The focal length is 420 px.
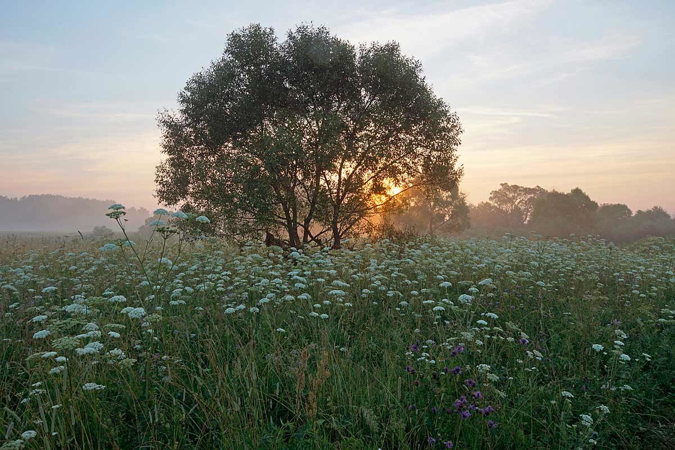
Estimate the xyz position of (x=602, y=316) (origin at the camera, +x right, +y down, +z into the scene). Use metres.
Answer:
(5.22, 1.81, 8.17)

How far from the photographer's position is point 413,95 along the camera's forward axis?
55.4 feet

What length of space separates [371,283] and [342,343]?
2921 mm

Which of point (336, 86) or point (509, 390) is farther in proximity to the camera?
point (336, 86)

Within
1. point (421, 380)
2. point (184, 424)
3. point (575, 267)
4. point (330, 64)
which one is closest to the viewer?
point (184, 424)

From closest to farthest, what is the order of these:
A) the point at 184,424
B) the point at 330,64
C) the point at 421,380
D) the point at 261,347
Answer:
the point at 184,424 < the point at 421,380 < the point at 261,347 < the point at 330,64

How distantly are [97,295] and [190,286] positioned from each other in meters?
1.83

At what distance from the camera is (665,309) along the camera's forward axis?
27.0 ft

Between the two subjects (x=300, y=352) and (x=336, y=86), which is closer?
(x=300, y=352)

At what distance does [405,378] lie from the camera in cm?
496

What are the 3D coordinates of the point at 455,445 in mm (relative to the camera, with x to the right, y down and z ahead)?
(1130, 2112, 3982)

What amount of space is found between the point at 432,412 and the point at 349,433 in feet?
2.87

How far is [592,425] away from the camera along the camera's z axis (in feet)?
15.0

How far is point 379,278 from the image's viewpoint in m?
8.65

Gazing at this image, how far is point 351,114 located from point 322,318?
11515 millimetres

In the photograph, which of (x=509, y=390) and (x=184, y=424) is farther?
(x=509, y=390)

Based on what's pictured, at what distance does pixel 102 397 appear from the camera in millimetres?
4523

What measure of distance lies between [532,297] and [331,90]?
11.2 m

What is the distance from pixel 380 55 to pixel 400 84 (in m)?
1.37

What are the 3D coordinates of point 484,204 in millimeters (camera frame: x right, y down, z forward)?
(24707, -3462, 70000)

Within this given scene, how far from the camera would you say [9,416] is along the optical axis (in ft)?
12.6

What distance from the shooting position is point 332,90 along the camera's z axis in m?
16.5

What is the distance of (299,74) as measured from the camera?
16.2 metres
